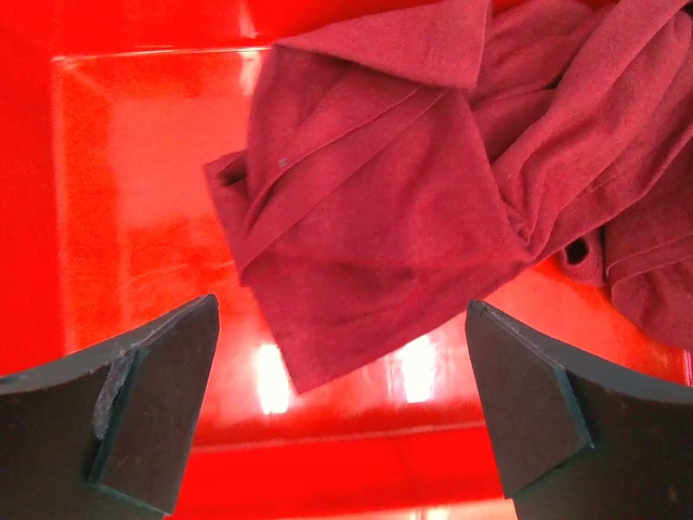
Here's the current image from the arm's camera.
Depth-wise, which is further back, the spot at (622, 391) or the spot at (135, 95)?
Farther: the spot at (135, 95)
Depth-wise, which is further back, the spot at (208, 168) or the spot at (550, 390)?
Farther: the spot at (208, 168)
Depth-wise, which is further back, the spot at (115, 352) or the spot at (264, 378)?
Farther: the spot at (264, 378)
Checking: how far is the spot at (341, 150) from my camera right now? Roughly is fine.
It's roughly 21 centimetres from the lens.
Distance between the spot at (115, 352) and the spot at (622, 391) please
Roughly is fine.
Close to 10 centimetres.
